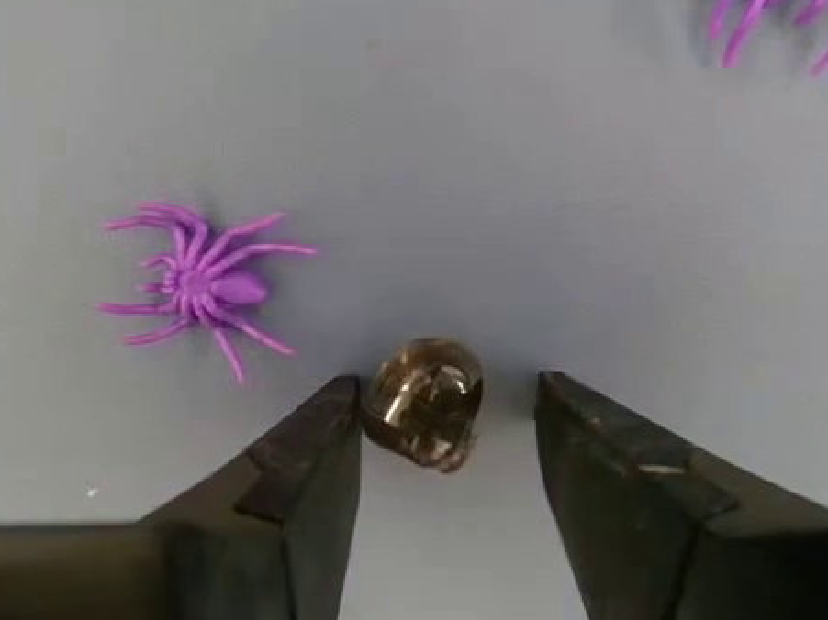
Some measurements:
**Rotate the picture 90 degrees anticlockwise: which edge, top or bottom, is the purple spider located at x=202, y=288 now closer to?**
bottom

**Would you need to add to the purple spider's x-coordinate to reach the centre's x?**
yes

